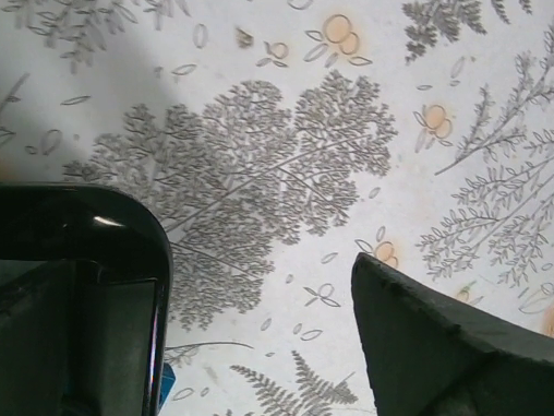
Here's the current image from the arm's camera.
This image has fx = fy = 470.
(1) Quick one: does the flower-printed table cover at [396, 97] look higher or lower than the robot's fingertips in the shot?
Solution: higher
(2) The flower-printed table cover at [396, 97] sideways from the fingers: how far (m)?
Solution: 0.071 meters to the right
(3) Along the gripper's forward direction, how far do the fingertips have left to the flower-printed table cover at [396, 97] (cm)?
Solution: 7.2 centimeters
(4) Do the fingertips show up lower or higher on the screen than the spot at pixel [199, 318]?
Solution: higher
